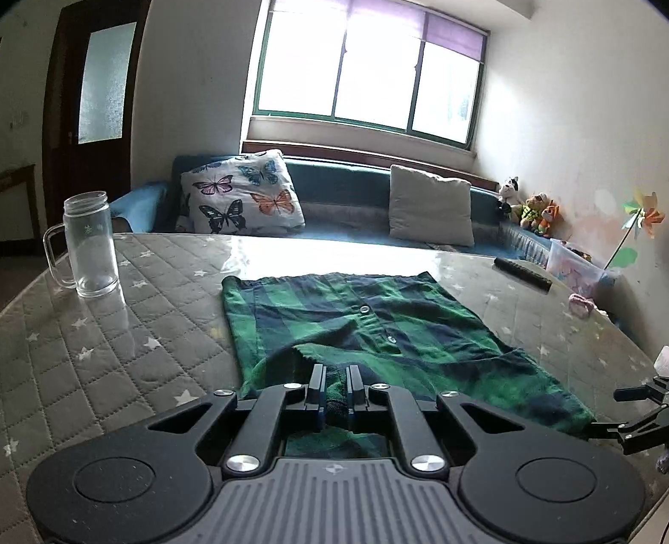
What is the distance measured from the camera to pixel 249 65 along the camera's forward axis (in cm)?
162.5

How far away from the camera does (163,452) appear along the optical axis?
0.187ft

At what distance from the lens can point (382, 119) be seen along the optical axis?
2.57 meters

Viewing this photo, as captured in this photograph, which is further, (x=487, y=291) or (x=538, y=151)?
(x=538, y=151)

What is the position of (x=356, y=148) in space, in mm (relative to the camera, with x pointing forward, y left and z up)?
(2506, -177, 1030)

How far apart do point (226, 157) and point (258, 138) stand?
26.54 inches

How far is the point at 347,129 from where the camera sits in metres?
2.44

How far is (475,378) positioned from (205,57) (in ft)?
7.00

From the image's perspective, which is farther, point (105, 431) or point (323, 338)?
point (323, 338)

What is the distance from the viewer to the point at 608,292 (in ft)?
3.96

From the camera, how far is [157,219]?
1.48 metres

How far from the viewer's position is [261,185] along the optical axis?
1630 millimetres

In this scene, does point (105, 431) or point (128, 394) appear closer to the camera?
point (105, 431)

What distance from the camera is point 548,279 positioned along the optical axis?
716mm

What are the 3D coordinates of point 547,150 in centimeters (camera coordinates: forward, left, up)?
(177.6, -150.5, 89.9)

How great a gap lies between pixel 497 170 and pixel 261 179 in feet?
6.42

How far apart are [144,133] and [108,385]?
2.02m

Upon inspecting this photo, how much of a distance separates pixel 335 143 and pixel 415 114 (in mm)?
831

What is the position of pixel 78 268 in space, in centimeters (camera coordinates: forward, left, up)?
(34.7, 36.6, 1.3)

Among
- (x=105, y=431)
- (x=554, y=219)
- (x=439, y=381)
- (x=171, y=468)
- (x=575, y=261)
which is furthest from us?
(x=554, y=219)

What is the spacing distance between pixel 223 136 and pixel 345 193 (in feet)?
2.82

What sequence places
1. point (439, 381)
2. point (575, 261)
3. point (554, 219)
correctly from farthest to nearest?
point (554, 219) > point (575, 261) > point (439, 381)

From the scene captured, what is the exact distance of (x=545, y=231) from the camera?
5.878 ft
